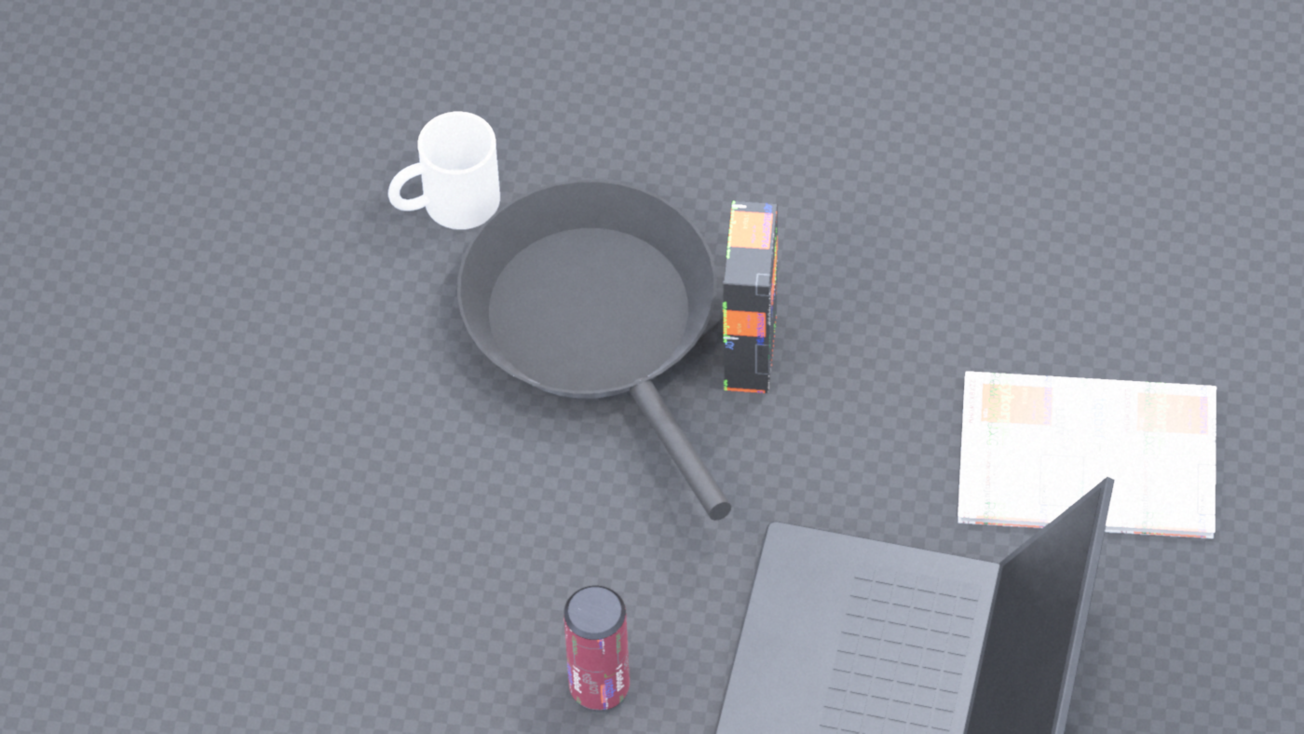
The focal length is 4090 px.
From the camera, how far is pixel x=118, y=545? In metres, please.
=> approx. 3.68 meters
Quick check: how far is the mug at x=454, y=171 from the pan at x=594, y=300? In metres, please.
=> approx. 0.18 meters
How far away from the viewer does the pan at x=594, y=300 sit? In metres, please.
=> approx. 3.81 meters
In this picture, how far from the camera is the can at x=597, y=647? In metres, please.
=> approx. 3.48 meters
From the viewpoint of this shot, is the mug at x=454, y=171 under 7 meters away?
=> yep
Along the viewing direction, how far away is pixel x=830, y=186? In metres, please.
=> approx. 3.88 meters
What's the range from the camera to pixel x=47, y=408? In metres, please.
=> approx. 3.76 meters
What distance is there between the book at x=1082, y=442 and pixel x=1009, y=560? In metres, please.
=> approx. 0.15 meters
